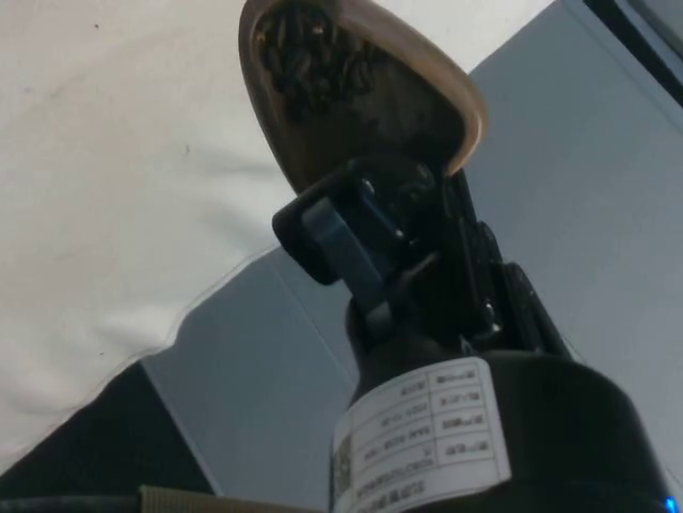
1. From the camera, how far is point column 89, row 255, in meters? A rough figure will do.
0.53
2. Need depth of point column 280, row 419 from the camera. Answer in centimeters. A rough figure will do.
136
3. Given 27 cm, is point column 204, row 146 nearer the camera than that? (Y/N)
N
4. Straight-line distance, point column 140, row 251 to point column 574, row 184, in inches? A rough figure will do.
29
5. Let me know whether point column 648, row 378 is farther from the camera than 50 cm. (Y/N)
Y
